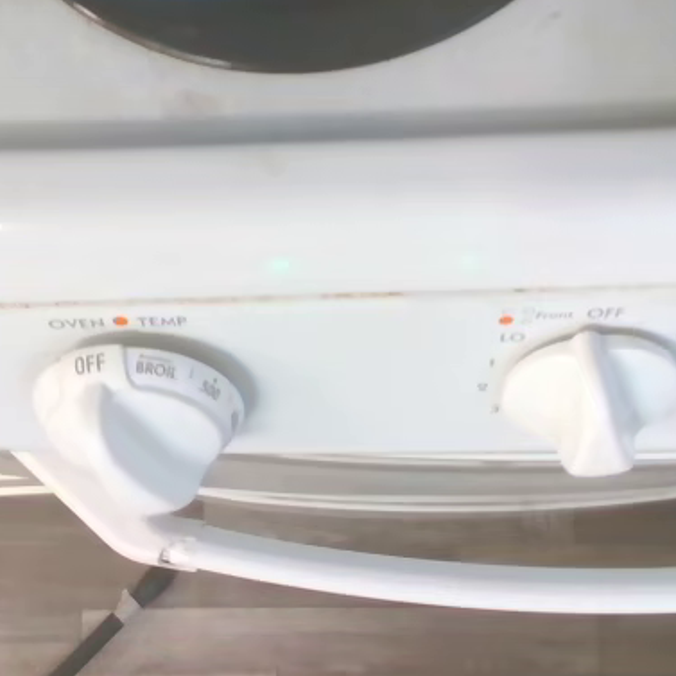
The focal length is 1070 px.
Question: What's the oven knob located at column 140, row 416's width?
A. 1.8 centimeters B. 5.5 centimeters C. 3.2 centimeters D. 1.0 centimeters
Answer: B.

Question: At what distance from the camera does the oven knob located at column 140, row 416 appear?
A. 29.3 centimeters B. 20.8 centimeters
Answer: A.

